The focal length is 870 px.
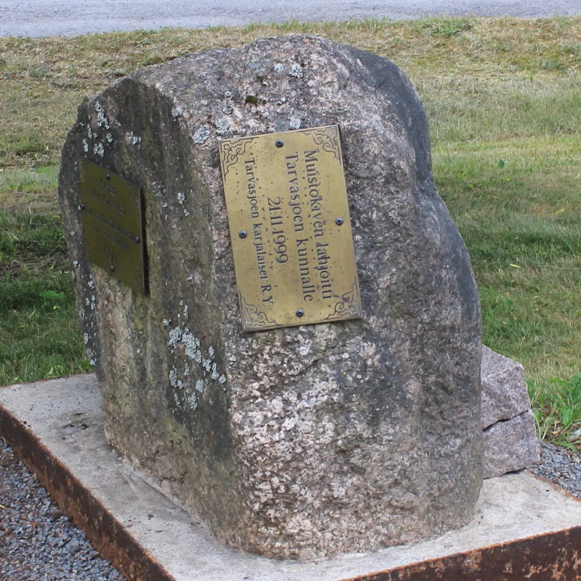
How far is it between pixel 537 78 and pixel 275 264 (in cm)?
944

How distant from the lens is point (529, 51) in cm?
1149

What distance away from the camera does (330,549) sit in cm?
262

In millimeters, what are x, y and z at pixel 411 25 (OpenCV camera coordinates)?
(1617, -3547, 11602)

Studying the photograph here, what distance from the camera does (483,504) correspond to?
286 cm

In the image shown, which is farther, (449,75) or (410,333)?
(449,75)

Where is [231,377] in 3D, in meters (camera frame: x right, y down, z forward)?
(-0.17, 0.25, 2.50)

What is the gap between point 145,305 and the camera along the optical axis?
2930mm

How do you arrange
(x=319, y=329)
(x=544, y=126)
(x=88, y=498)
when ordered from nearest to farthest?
(x=319, y=329), (x=88, y=498), (x=544, y=126)

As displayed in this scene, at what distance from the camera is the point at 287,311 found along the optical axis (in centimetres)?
249

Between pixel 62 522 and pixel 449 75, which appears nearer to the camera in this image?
pixel 62 522

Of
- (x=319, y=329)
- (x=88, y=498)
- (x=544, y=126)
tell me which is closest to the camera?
(x=319, y=329)

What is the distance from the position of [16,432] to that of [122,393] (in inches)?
29.4

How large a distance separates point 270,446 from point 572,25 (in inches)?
425

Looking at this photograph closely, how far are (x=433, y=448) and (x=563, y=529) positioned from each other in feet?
1.49

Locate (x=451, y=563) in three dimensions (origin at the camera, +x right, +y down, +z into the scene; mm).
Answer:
(474, 804, 2549)

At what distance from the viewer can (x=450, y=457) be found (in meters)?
2.72

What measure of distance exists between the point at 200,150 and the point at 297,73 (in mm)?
356

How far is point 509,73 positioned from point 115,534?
31.8 ft

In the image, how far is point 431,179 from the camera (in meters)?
2.74

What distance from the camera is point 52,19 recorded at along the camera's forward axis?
12.2 m

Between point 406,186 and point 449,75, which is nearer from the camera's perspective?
point 406,186

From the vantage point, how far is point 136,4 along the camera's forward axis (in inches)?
509
